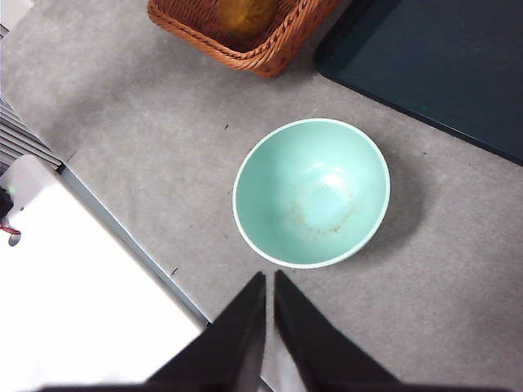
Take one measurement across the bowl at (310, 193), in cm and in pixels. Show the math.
True size ≈ 12.0 cm
Opposite edges: (232, 193), (390, 193)
Size in the image = 390 − 232 = 158 px
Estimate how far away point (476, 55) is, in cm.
32.2
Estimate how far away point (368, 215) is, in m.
0.28
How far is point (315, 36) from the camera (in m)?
0.39
